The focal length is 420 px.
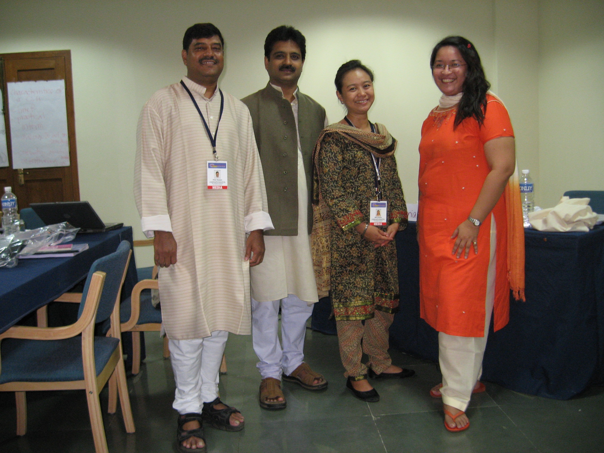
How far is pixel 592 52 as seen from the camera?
3.84 meters

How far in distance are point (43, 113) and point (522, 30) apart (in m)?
5.18

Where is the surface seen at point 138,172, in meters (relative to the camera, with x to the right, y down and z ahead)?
(-0.64, -0.21, 1.65)

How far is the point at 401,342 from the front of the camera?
2.56m

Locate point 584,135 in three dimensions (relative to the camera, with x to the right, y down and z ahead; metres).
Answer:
(2.69, -0.87, 4.00)

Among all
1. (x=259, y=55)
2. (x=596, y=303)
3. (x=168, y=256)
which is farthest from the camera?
(x=259, y=55)

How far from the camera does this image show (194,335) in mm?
1678

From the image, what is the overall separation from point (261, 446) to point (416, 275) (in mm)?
1241

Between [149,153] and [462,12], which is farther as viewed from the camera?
[462,12]

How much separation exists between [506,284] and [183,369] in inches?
56.9

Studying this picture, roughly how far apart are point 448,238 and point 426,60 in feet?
11.3

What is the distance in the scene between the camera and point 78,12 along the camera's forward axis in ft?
14.3

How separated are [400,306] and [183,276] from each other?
1406mm

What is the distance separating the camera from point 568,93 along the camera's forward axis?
4.18m

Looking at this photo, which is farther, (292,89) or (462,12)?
(462,12)

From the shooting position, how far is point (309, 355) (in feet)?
8.66

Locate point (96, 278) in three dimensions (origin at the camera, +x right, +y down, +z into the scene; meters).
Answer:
(-0.71, 0.18, 1.45)

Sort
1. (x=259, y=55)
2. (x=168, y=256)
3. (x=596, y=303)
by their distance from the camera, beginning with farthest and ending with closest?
(x=259, y=55)
(x=596, y=303)
(x=168, y=256)

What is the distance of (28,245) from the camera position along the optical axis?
1.84m

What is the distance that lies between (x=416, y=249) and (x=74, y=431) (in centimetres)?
190

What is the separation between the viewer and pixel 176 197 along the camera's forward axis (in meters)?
1.67

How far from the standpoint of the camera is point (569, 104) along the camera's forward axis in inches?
164

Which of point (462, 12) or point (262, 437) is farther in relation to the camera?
point (462, 12)
